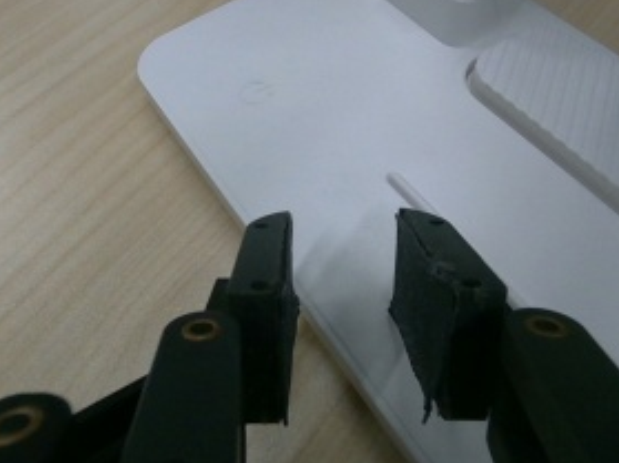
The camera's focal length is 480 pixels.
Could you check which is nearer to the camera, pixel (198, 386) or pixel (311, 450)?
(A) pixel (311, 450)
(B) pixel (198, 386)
B
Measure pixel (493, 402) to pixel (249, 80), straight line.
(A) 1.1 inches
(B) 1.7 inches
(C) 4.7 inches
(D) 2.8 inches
C
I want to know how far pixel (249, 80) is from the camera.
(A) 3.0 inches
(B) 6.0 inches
B
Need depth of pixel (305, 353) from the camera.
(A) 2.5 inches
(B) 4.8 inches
B
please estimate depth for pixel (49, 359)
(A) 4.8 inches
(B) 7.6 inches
A
